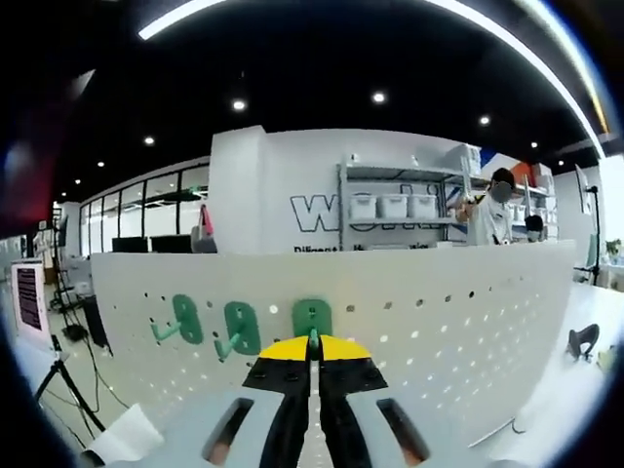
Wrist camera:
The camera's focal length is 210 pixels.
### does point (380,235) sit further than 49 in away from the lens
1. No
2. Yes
2

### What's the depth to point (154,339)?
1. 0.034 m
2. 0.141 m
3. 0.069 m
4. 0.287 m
2

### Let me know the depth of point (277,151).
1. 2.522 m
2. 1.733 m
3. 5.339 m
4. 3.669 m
1

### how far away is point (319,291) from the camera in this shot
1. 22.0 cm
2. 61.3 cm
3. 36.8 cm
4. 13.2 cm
4

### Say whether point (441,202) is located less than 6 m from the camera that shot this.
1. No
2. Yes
2

